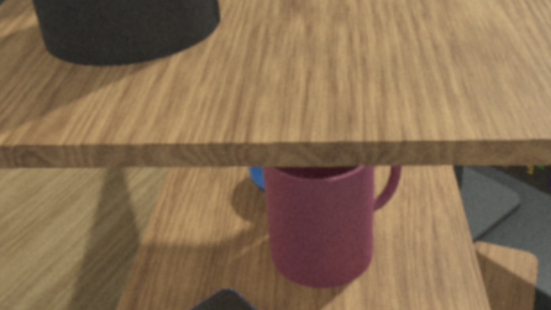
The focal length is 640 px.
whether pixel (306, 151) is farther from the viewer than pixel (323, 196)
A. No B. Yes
A
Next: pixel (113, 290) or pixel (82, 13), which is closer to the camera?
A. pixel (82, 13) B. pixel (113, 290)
A
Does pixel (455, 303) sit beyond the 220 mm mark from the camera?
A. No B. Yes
B
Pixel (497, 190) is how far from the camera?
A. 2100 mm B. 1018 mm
B
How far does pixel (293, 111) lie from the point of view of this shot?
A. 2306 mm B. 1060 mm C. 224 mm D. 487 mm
C
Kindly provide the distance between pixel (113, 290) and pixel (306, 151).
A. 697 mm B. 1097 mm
B
